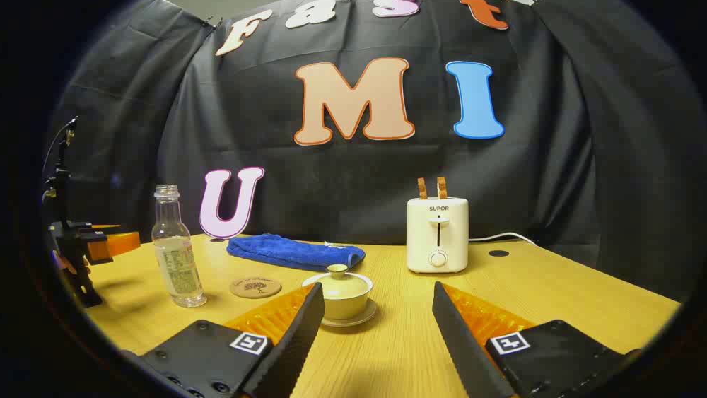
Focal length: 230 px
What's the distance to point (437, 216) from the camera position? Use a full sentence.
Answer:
The range from the camera to point (437, 216) is 16.4 inches.
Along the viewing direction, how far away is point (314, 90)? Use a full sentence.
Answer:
Along the camera's viewing axis, point (314, 90) is 27.5 inches out.
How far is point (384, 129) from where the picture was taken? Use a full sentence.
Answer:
The z-distance from the camera to point (384, 129) is 26.3 inches.
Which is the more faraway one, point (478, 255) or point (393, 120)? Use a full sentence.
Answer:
Comparing point (393, 120) and point (478, 255), the more distant object is point (393, 120).
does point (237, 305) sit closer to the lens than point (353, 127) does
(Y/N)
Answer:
Y
